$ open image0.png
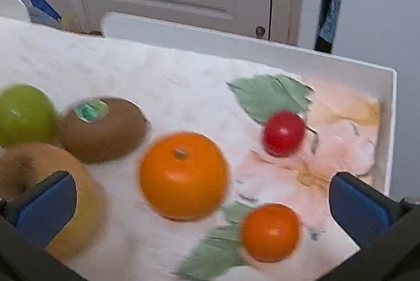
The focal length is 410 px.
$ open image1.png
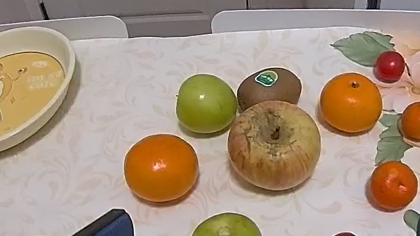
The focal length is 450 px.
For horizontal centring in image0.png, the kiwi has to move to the right.
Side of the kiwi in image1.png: right.
